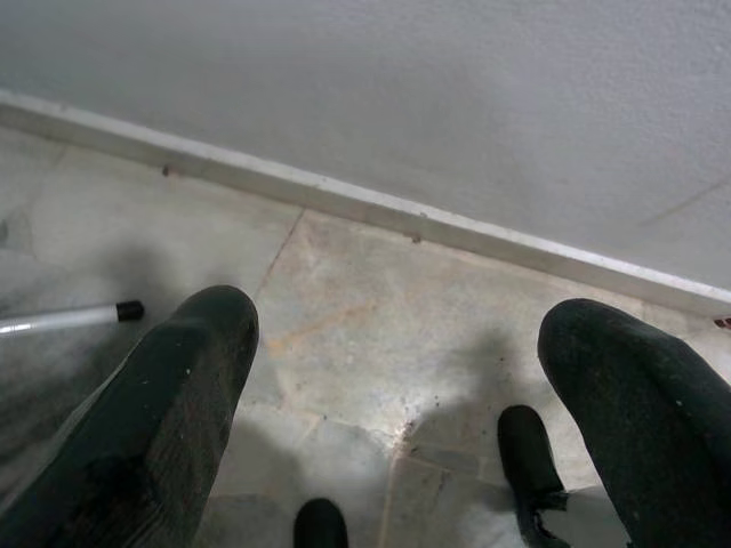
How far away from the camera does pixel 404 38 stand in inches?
13.34

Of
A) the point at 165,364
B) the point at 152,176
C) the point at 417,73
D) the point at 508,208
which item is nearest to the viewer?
the point at 165,364

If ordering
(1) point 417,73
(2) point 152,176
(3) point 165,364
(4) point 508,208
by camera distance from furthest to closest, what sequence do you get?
1. (2) point 152,176
2. (4) point 508,208
3. (1) point 417,73
4. (3) point 165,364

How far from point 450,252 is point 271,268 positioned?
0.876 feet

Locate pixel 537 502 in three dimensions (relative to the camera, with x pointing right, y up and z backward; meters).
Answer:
(0.205, -0.288, -0.569)

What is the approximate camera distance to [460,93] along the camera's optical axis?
378 millimetres

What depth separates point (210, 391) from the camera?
0.242ft

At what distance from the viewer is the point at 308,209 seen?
2.274ft

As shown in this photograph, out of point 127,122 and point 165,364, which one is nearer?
point 165,364

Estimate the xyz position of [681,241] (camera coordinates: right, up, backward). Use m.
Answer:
(0.357, 0.034, -0.533)

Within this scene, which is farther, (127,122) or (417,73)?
(127,122)

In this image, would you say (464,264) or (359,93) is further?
(464,264)

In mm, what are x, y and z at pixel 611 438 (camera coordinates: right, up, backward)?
(41, -29, -78)

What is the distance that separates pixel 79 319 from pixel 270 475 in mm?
332

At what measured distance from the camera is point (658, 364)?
0.068 m

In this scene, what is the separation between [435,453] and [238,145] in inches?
19.19

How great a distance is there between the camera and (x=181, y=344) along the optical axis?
0.071 m

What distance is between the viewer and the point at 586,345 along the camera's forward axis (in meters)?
0.086

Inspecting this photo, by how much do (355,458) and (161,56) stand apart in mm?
528

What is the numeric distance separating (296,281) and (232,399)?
0.592 m

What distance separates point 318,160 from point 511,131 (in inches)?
9.60

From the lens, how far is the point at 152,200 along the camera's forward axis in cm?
68.5

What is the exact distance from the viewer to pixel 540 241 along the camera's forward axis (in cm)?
62.1
